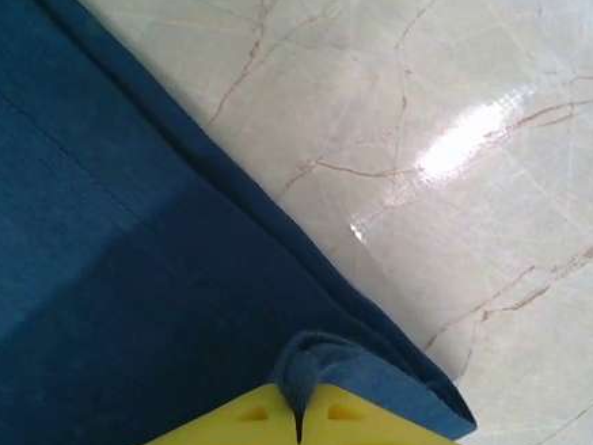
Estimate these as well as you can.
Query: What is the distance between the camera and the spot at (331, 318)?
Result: Around 144 mm.
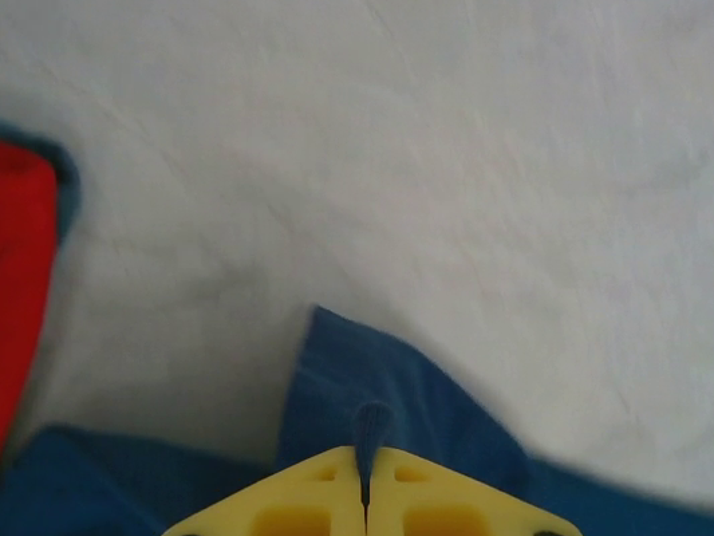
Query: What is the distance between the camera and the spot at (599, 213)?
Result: Around 256 mm.
